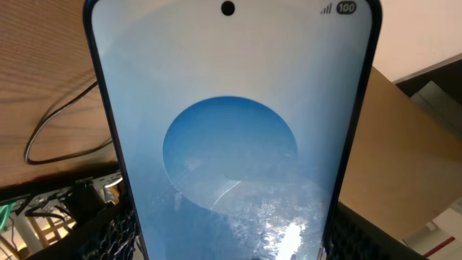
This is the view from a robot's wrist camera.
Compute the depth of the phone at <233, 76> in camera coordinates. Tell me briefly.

The phone at <233, 76> sits about 66 millimetres away.

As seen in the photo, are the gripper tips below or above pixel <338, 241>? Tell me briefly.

In the photo, the gripper tips are above pixel <338, 241>.

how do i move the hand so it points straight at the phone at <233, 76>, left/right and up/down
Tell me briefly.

I'd say 1 millimetre to the right and 57 millimetres up.

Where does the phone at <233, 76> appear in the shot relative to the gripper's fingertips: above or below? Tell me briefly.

The phone at <233, 76> appears above the gripper's fingertips in the shot.

